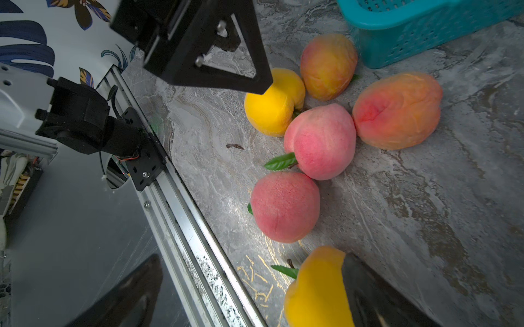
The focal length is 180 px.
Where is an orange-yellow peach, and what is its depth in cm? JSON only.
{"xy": [397, 106], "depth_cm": 16.0}
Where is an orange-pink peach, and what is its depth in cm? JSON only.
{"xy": [286, 193], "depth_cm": 17.9}
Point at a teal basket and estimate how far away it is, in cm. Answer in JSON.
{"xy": [415, 31], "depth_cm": 17.7}
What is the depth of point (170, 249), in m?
0.291
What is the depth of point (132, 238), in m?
0.329
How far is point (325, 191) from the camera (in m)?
0.227
